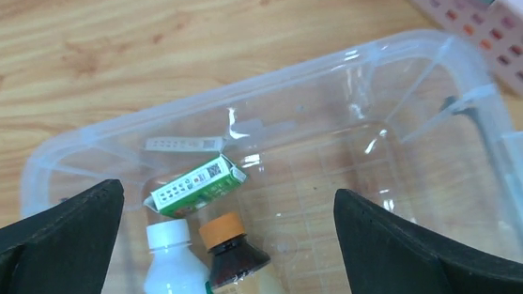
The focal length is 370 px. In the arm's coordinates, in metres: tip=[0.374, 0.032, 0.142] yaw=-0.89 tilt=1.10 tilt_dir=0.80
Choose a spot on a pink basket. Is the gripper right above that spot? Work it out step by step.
Pink basket: at (495, 30)
Going straight down, the gripper lands at: (268, 208)
Gap right in the picture: about 0.144 m
Gap up in the picture: about 0.106 m
Picture right, in the arm's axes = (cos(yaw), sin(yaw)) = (cos(-0.89), sin(-0.89)) = (0.629, -0.777)
Picture up, in the arm's axes = (-sin(yaw), cos(yaw)) = (0.777, 0.629)
Move = gap right * picture right + gap up * picture up = 0.144 * (0.629, -0.777) + 0.106 * (0.777, 0.629) = (0.173, -0.045) m
New position = tip + move = (0.374, 0.032) + (0.173, -0.045) = (0.547, -0.013) m
Length of the move = sqrt(0.173^2 + (-0.045)^2) = 0.179 m
Lined up (within 0.02 m)? 0.179 >= 0.02, so no
